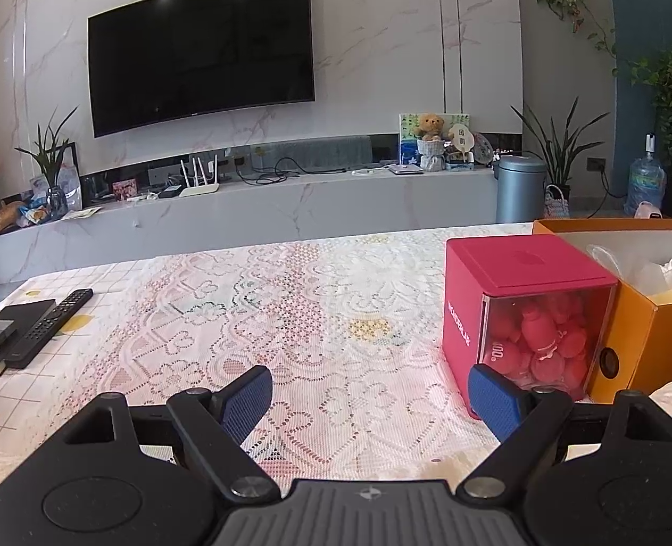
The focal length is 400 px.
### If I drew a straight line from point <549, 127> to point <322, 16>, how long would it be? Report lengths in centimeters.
I'd say 144.0 centimeters.

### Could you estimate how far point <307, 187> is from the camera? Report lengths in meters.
The camera is 1.819 meters from point <307, 187>.

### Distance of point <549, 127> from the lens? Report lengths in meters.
Roughly 2.010 meters.

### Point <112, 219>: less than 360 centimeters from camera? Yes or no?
yes

